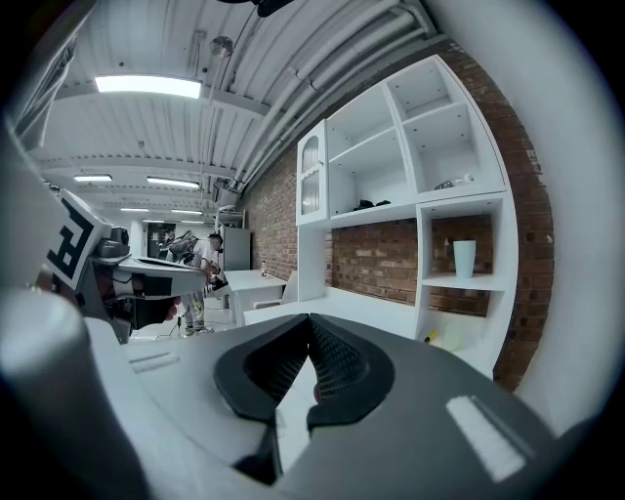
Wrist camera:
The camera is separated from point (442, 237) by 56 cm.
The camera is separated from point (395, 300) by 74 cm.
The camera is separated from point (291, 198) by 169 cm.
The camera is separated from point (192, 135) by 172 cm.
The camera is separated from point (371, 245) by 88 cm.
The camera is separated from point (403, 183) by 65 cm.
